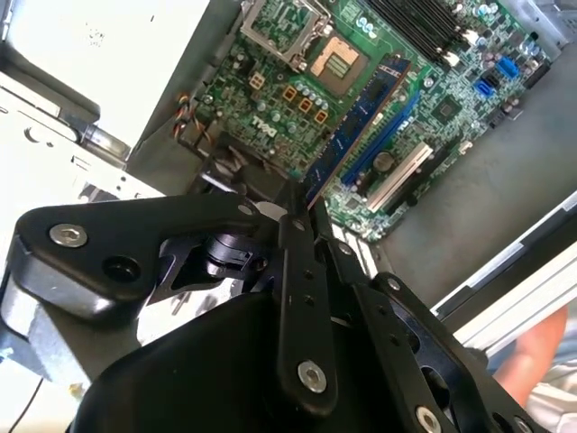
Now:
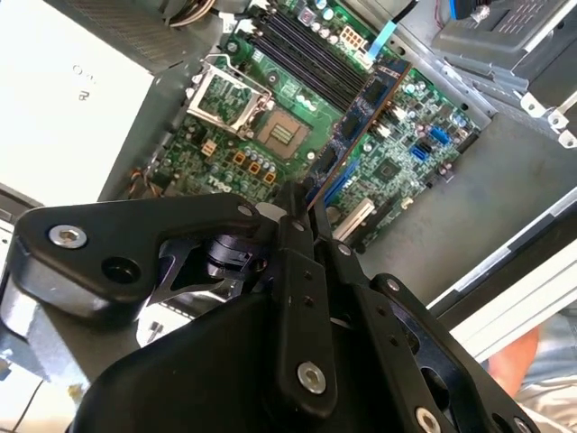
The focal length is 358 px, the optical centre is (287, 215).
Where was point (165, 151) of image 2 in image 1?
[206, 87]
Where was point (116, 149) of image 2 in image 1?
[191, 25]
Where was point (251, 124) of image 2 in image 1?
[305, 53]
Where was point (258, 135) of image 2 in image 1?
[311, 67]
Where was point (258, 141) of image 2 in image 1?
[310, 74]
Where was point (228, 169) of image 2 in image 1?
[275, 107]
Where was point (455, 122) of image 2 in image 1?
[526, 51]
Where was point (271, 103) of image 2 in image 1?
[329, 28]
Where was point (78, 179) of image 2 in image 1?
[141, 67]
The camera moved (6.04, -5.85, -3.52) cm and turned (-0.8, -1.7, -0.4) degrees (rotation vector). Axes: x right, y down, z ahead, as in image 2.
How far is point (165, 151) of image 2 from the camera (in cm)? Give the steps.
Match in image 1: (206, 87)
Lens distortion: small
Without the rotation = (206, 87) rotated by (0.8, 1.7, 0.4) degrees = (218, 82)
Parallax in y = 82 − 151 = -69 px
Pixels from centre = 82 − 215 = -133 px
Depth = (focal length × move down − pixels from centre × move ahead) / parallax = (358 × (-5.85) − (-133) × (-3.52)) / (-69) = (-2094.3 − 468.16) / (-69) = -2562.46 / (-69) = 37.1 cm
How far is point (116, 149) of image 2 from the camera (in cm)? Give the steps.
Match in image 1: (191, 25)
Lens distortion: small
Without the rotation = (191, 25) rotated by (0.8, 1.7, 0.4) degrees = (203, 19)
Parallax in y = 19 − 149 = -130 px
Pixels from centre = 19 − 215 = -196 px
Depth = (focal length × move down − pixels from centre × move ahead) / parallax = (358 × (-5.85) − (-196) × (-3.52)) / (-130) = (-2094.3 − 689.92) / (-130) = -2784.22 / (-130) = 21.4 cm
